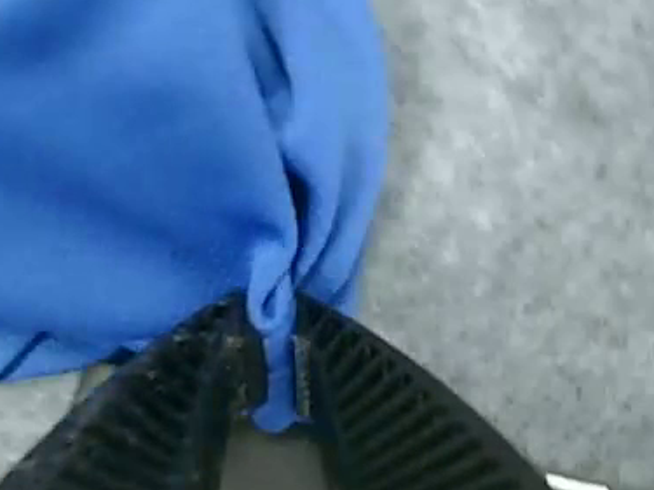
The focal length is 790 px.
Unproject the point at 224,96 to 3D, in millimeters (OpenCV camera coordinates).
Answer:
(-15, -21, 112)

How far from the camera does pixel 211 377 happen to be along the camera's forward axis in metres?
0.110

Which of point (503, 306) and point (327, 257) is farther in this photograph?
point (503, 306)

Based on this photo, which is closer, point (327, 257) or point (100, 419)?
point (100, 419)

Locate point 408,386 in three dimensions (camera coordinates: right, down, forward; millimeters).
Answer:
(11, 19, 108)

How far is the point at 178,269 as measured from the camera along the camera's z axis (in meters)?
0.125

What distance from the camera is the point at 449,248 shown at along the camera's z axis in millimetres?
146

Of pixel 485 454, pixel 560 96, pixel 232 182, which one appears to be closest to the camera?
pixel 485 454

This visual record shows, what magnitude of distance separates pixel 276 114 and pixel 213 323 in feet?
0.108

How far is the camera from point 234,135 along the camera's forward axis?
0.375 ft

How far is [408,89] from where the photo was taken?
13.8cm

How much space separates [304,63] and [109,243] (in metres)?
0.040

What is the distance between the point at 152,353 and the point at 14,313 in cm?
2.4

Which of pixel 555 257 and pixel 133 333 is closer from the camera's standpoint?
pixel 133 333

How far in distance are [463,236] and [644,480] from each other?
2.77 inches

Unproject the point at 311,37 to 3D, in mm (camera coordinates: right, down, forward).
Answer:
(-2, -31, 118)

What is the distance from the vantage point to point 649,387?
6.53 inches

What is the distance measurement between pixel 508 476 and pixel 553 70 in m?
0.080

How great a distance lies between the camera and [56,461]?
3.65 inches

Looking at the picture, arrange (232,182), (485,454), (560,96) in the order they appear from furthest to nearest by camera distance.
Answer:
(560,96), (232,182), (485,454)

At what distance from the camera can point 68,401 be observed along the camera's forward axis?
130mm

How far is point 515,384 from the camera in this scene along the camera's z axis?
6.18 inches

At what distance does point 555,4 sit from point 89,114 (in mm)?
83
